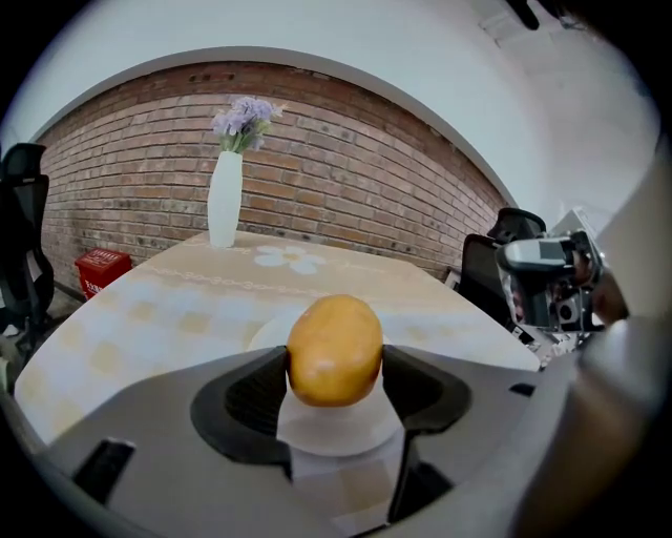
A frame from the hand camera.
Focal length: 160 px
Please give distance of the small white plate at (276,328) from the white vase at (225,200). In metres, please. The distance is about 0.301 metres.
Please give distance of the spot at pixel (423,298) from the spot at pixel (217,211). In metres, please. The distance is about 0.508 metres.
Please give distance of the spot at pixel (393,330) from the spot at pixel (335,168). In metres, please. The distance is about 0.644 metres.
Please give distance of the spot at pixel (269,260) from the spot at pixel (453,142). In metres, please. The distance is about 1.040 metres.
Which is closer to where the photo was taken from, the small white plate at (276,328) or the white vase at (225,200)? That would be the small white plate.
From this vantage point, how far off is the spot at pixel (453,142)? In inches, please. It's roughly 23.5 inches from the lens.
